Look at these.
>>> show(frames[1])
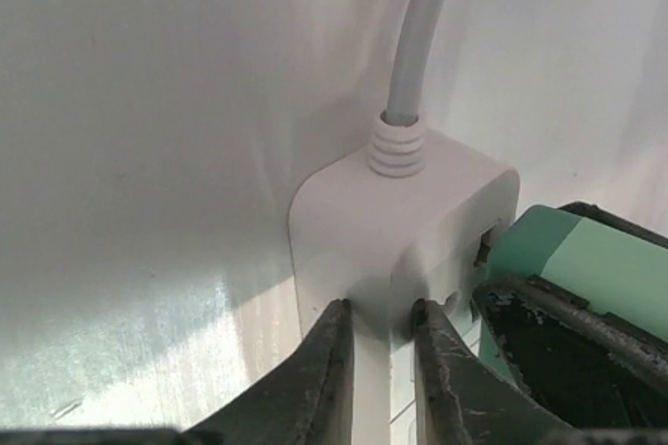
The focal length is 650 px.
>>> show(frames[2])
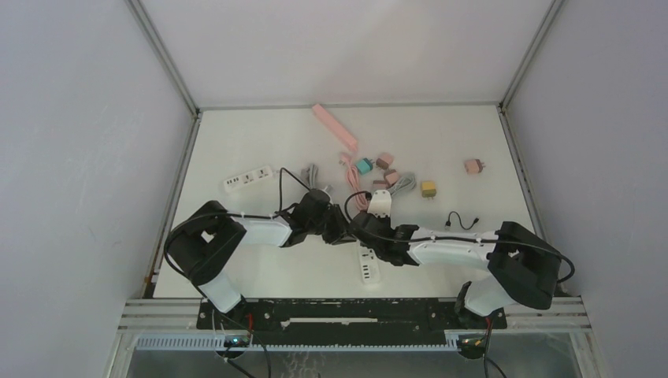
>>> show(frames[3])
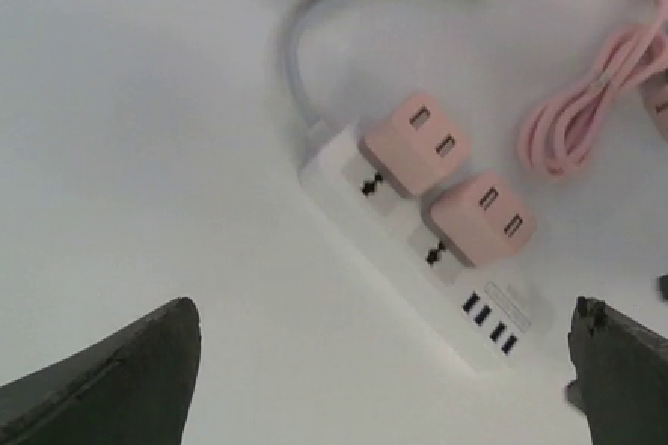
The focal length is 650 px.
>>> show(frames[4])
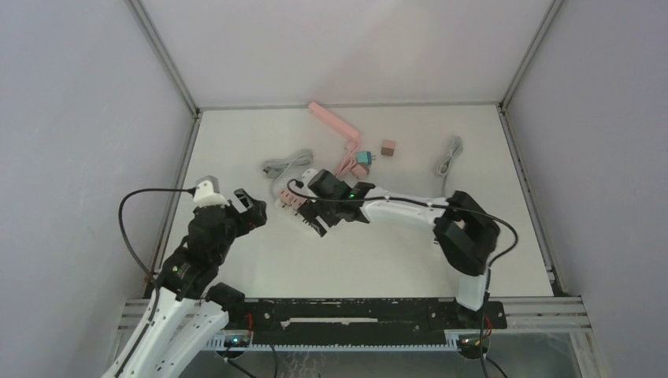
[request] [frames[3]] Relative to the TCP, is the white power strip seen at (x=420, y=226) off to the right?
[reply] yep
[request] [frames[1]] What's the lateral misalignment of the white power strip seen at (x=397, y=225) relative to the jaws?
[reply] right: 0.3 cm
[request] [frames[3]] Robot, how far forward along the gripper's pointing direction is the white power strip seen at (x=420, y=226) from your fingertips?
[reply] 13.8 cm
